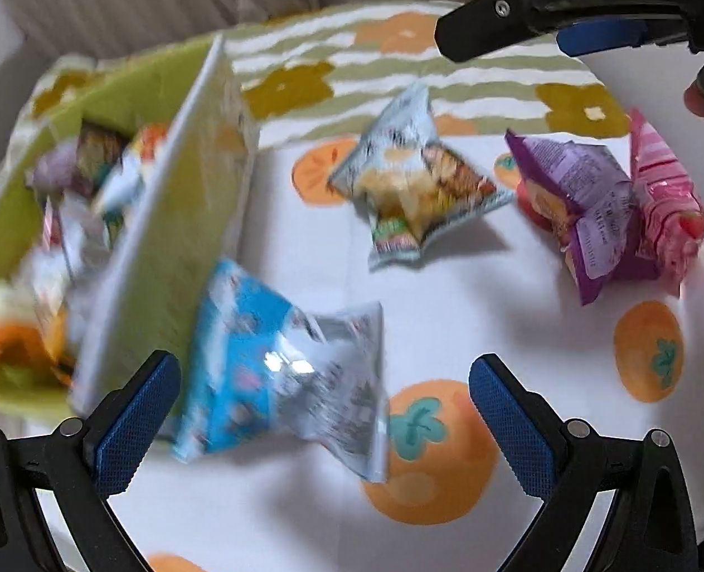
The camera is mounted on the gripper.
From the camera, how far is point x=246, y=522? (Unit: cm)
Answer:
17.9 cm
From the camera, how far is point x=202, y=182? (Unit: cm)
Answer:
19.4 cm
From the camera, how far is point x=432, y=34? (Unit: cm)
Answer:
73.7 cm
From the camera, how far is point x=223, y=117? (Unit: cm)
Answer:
22.5 cm
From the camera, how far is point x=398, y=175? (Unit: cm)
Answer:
21.0 cm
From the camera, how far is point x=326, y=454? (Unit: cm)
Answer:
19.8 cm
